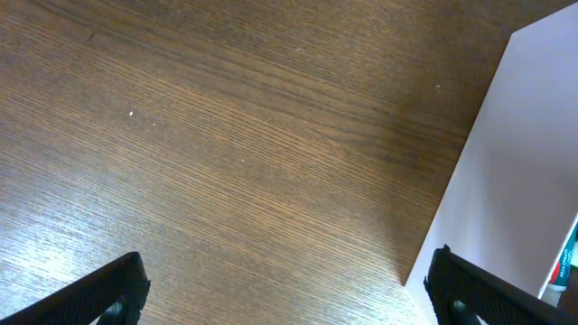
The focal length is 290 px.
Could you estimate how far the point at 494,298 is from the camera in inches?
2.61

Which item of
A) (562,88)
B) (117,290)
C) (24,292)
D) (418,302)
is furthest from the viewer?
(24,292)

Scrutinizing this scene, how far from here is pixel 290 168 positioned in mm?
204

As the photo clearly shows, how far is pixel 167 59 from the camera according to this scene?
20.1 centimetres

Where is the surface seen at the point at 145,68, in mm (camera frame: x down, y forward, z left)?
(-66, 202, 100)

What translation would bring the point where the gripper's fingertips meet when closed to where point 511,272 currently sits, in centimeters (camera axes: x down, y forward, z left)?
(1.4, 3.1, -9.8)

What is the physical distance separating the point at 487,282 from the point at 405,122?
0.144 meters

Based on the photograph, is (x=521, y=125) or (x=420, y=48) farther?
(x=420, y=48)

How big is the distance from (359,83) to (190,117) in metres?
0.119

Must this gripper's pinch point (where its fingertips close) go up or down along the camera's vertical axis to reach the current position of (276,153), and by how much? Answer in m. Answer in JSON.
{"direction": "up", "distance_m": 0.041}

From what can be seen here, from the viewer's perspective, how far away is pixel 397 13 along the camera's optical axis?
7.61 inches

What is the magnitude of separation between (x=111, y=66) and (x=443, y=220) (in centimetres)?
24.8

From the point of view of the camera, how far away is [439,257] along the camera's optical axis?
9.0cm

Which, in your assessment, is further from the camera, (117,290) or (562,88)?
(562,88)

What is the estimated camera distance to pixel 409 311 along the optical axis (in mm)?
210

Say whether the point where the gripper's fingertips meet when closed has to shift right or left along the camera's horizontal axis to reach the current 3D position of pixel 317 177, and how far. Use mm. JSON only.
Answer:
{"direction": "right", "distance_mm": 20}

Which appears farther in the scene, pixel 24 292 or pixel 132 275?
pixel 24 292

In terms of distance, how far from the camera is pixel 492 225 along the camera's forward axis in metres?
0.146

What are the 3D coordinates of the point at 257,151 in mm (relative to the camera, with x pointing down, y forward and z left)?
(-8, 204, 22)

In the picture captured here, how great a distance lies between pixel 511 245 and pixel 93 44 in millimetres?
274

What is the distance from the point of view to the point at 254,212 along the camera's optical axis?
0.207m

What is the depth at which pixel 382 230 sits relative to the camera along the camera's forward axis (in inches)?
8.09

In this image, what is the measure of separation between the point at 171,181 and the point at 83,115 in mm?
78

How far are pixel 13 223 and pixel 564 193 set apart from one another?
0.329 metres

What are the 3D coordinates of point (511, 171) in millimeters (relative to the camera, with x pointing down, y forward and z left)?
(5, 146, -112)

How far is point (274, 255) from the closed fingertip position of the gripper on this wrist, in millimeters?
119

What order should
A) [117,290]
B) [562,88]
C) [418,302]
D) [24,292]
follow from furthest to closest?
[24,292] → [418,302] → [562,88] → [117,290]
